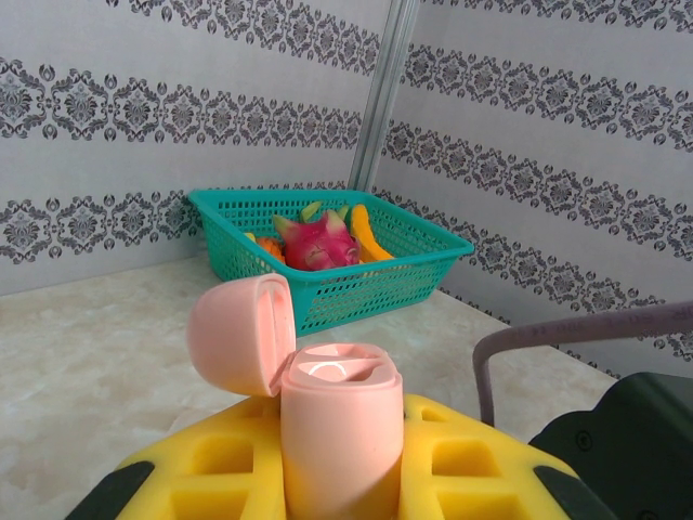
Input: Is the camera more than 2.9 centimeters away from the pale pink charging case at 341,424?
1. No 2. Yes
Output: 2
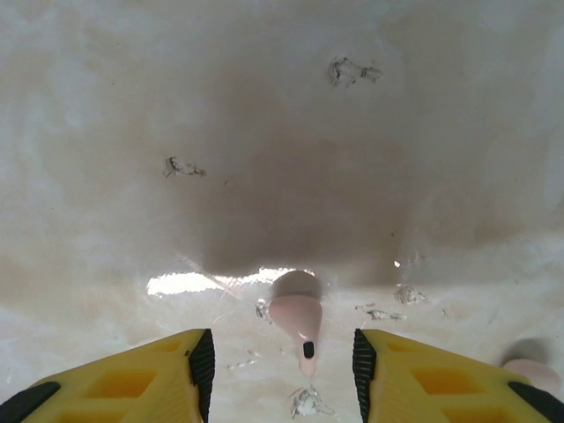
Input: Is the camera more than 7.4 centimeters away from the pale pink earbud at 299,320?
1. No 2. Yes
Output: 2
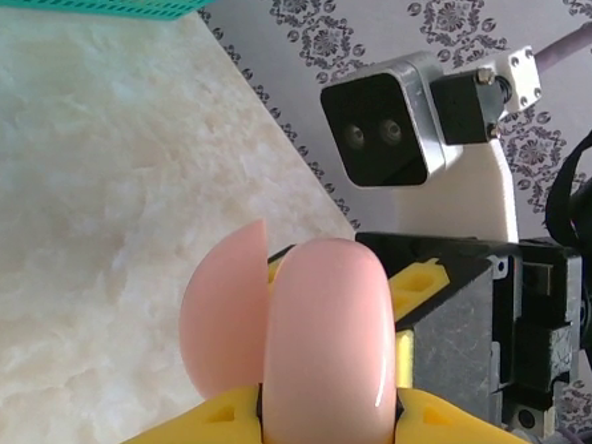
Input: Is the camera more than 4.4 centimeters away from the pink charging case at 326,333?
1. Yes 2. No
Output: 1
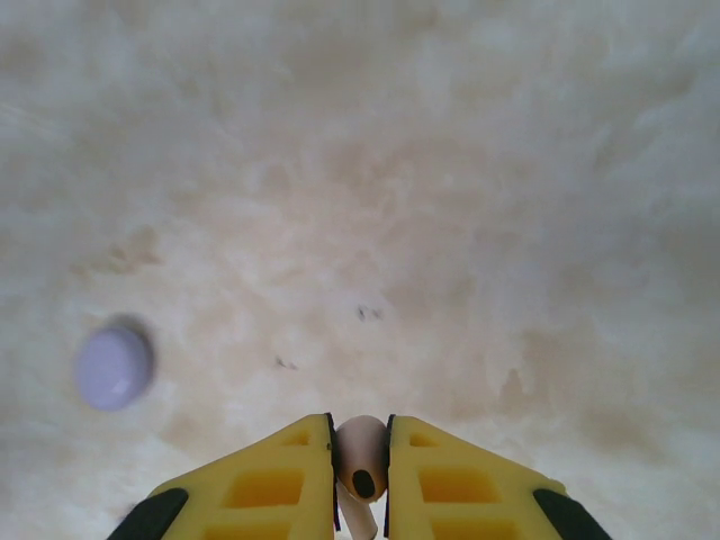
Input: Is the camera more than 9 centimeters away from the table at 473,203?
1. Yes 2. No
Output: 1
